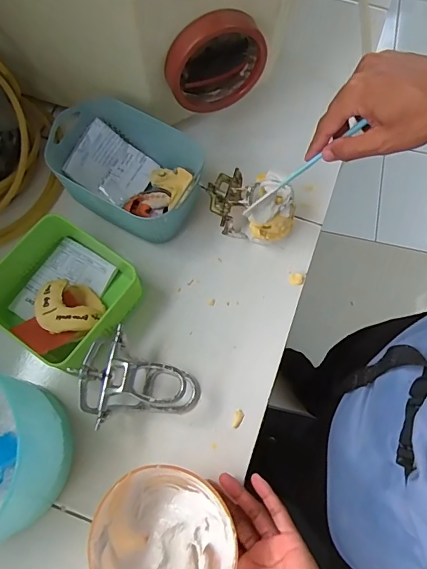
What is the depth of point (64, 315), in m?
0.441
